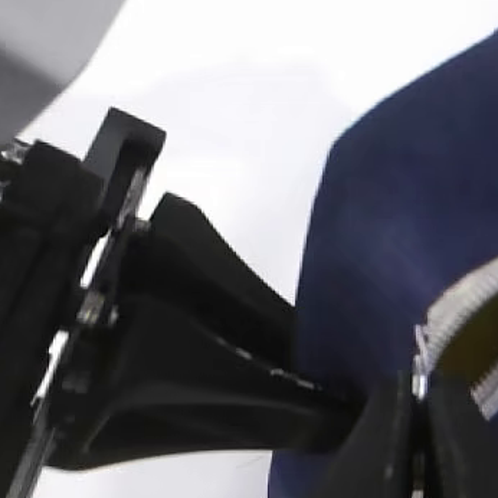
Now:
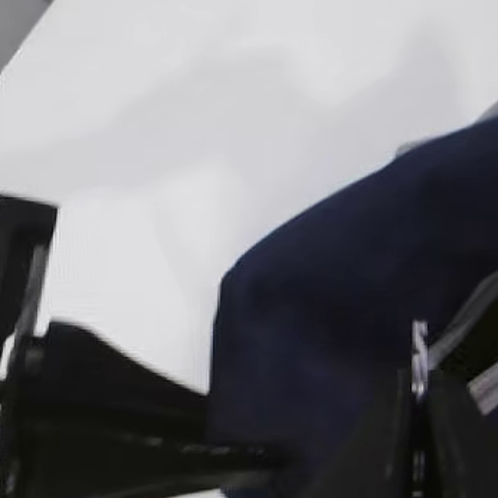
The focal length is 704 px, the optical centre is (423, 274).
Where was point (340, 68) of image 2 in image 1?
[367, 89]
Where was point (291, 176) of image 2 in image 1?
[300, 178]
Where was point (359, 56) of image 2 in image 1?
[387, 82]
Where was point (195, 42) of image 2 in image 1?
[226, 41]
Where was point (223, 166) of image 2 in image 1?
[233, 158]
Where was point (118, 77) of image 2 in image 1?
[141, 58]
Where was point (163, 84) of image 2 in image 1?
[186, 73]
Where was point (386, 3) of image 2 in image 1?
[421, 40]
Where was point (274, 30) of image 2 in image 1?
[307, 44]
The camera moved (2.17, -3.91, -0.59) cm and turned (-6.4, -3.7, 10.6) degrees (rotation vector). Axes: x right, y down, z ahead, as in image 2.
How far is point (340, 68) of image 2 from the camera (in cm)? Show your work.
Match in image 1: (367, 89)
Lens distortion: small
Corrected for the turn = (367, 89) rotated by (6.4, 3.7, -10.6) degrees = (370, 13)
Shift in y = 13 - 68 = -55 px
Pixels from centre = 13 - 274 = -261 px
Depth = (focal length * move down - pixels from centre * move ahead) / shift = (704 * (-3.91) - (-261) * (-0.59)) / (-55) = (-2752.64 - 153.99) / (-55) = -2906.63 / (-55) = 52.8 cm
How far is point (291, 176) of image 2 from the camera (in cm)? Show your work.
Match in image 1: (300, 178)
Lens distortion: small
Corrected for the turn = (300, 178) rotated by (6.4, 3.7, -10.6) degrees = (321, 119)
Shift in y = 119 - 176 = -57 px
Pixels from centre = 119 - 274 = -155 px
Depth = (focal length * move down - pixels from centre * move ahead) / shift = (704 * (-3.91) - (-155) * (-0.59)) / (-57) = (-2752.64 - 91.45) / (-57) = -2844.09 / (-57) = 49.9 cm
